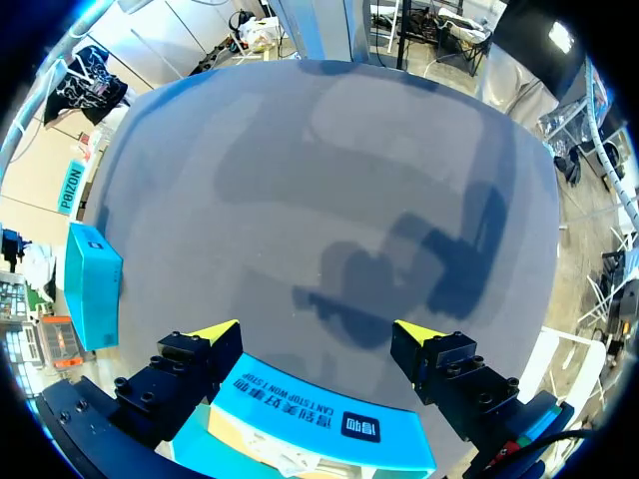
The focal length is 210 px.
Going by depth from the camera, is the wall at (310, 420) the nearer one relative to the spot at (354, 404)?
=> Yes
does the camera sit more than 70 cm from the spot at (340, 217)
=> No
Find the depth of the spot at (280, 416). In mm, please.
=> It's 189 mm away.
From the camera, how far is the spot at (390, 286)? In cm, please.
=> The spot at (390, 286) sits about 28.5 cm away.
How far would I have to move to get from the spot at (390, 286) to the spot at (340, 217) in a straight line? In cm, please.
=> About 12.6 cm, straight-line.
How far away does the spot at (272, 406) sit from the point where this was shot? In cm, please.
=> Its depth is about 20.4 cm.
